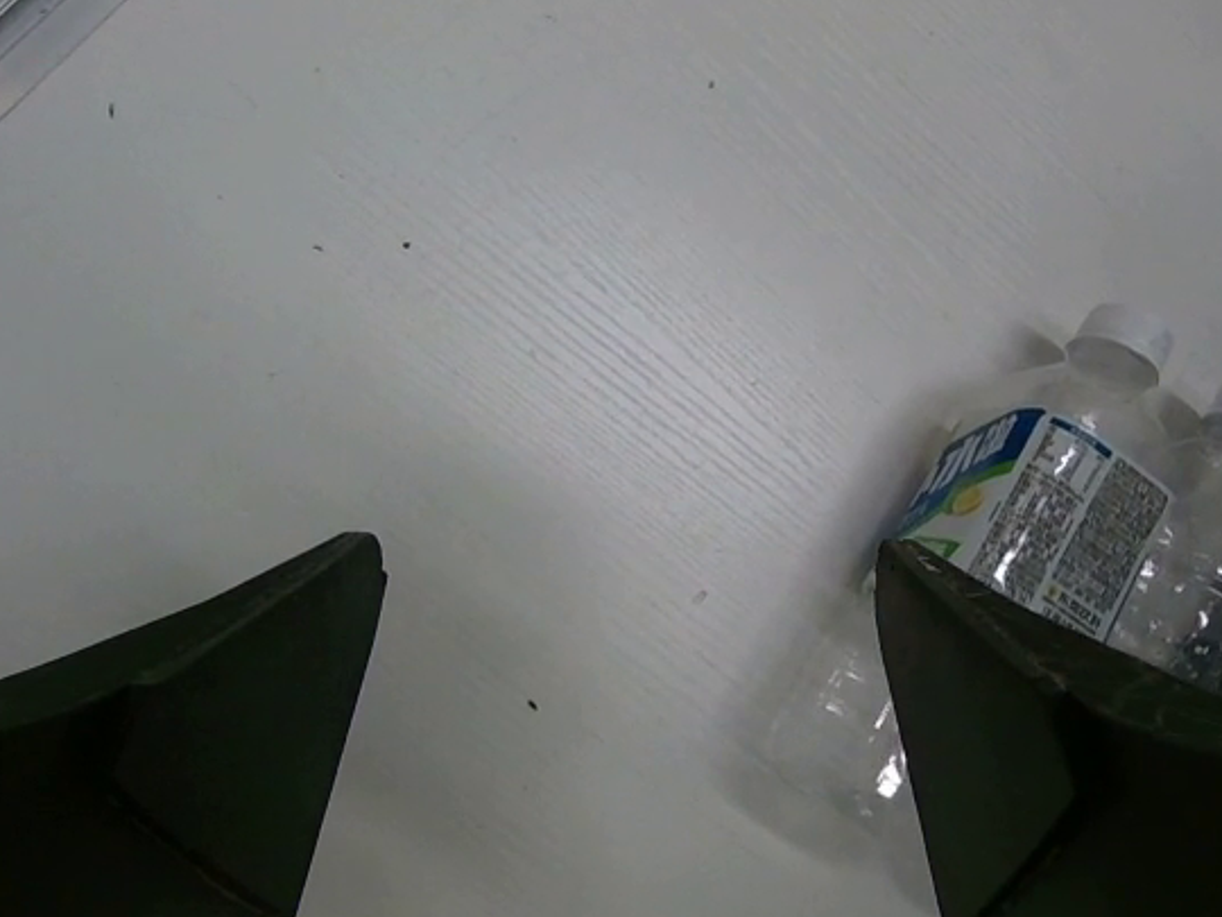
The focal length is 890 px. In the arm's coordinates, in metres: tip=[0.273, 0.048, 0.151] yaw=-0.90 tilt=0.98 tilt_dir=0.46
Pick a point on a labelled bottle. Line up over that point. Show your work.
Labelled bottle: at (1218, 573)
Where the gripper would land: (511, 536)
Offset right in the image: about 0.218 m
Offset up in the image: about -0.012 m
Image right, in the arm's axes = (cos(yaw), sin(yaw)) = (cos(-0.90), sin(-0.90)) = (0.622, -0.783)
Image up, in the arm's axes = (-sin(yaw), cos(yaw)) = (0.783, 0.622)
Move = offset right * image right + offset up * image up = 0.218 * (0.622, -0.783) + (-0.012) * (0.783, 0.622) = (0.126, -0.178) m
Goal = tip + move = (0.273, 0.048) + (0.126, -0.178) = (0.399, -0.130) m
Distance to move = sqrt(0.126^2 + (-0.178)^2) = 0.218 m
Lined up before moving (within 0.02 m)? 0.218 >= 0.02, so no
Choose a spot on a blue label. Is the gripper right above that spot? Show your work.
Blue label: at (985, 449)
Where the gripper would land: (511, 536)
Offset right in the image: about 0.143 m
Offset up in the image: about 0.028 m
Image right, in the arm's axes = (cos(yaw), sin(yaw)) = (cos(-0.90), sin(-0.90)) = (0.622, -0.783)
Image up, in the arm's axes = (-sin(yaw), cos(yaw)) = (0.783, 0.622)
Move = offset right * image right + offset up * image up = 0.143 * (0.622, -0.783) + 0.028 * (0.783, 0.622) = (0.111, -0.095) m
Goal = tip + move = (0.273, 0.048) + (0.111, -0.095) = (0.384, -0.047) m
Distance to move = sqrt(0.111^2 + (-0.095)^2) = 0.146 m
Lined up (within 0.02 m)? 0.146 >= 0.02, so no
